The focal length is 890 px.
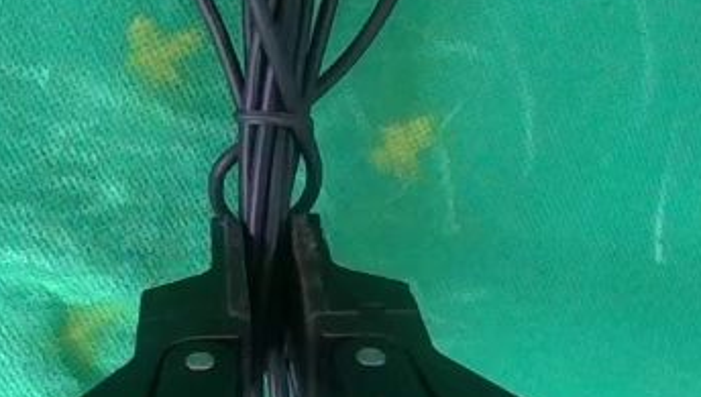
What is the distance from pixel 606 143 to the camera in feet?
0.688

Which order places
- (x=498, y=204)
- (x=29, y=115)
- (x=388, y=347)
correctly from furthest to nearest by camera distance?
(x=498, y=204) > (x=29, y=115) > (x=388, y=347)

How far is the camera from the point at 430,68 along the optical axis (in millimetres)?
189

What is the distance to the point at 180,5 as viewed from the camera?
0.165 meters

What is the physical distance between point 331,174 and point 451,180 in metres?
0.028

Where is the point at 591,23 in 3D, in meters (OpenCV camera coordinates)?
(0.050, -0.037, 0.200)

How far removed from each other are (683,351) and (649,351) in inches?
0.41

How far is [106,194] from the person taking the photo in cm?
17.0

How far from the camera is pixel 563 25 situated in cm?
19.7

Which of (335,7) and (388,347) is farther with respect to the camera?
(335,7)

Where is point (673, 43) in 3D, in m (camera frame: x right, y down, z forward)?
(0.069, -0.034, 0.209)

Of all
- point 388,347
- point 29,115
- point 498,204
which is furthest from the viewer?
point 498,204

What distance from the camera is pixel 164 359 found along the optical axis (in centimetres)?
11.7

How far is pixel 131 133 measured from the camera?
0.168 meters

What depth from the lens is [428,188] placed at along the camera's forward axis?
0.646 ft

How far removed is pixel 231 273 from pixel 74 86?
52mm

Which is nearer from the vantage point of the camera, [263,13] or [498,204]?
[263,13]

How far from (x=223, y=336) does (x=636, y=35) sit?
4.96 inches

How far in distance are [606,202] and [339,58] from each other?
0.076m

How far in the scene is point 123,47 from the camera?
6.43 inches

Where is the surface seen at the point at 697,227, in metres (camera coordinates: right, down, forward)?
(0.081, 0.007, 0.226)

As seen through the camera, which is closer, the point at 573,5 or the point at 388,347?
the point at 388,347

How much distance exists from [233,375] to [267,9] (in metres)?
0.061
